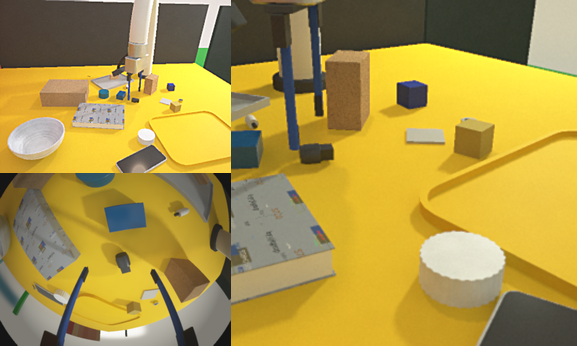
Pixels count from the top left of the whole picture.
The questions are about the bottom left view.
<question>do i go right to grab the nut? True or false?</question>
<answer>True.</answer>
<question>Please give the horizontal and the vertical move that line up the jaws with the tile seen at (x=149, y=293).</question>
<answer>Right 3.5 inches, down 4.5 inches.</answer>
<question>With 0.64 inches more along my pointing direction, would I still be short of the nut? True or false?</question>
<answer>True.</answer>
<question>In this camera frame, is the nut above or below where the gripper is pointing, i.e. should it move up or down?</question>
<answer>Down.</answer>
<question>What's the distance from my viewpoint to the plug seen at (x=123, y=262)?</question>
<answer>Approximately 5.0 inches.</answer>
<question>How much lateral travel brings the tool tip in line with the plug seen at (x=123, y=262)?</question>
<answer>Right 0.2 inches.</answer>
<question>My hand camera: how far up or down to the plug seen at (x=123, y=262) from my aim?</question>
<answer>Up 0.1 inches.</answer>
